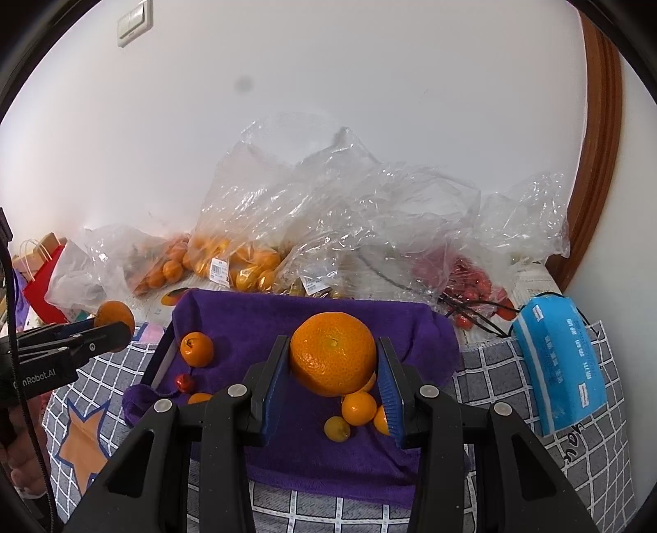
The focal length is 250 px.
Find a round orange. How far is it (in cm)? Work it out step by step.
Position in the image: (331, 348)
Edges: (290, 354), (375, 354)
Apparent span = 375 - 290 = 85 px
Physical span ~ 3.7 cm
Distance from the camera = focal length * physical span / apparent span = 250 * 3.7 / 85 = 10.9 cm
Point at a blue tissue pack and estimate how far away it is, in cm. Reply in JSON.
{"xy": [548, 328], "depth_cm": 19.2}
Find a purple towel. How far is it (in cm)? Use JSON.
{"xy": [366, 467], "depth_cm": 18.2}
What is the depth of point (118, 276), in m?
0.294
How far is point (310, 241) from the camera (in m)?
0.311
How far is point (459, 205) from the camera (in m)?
0.194
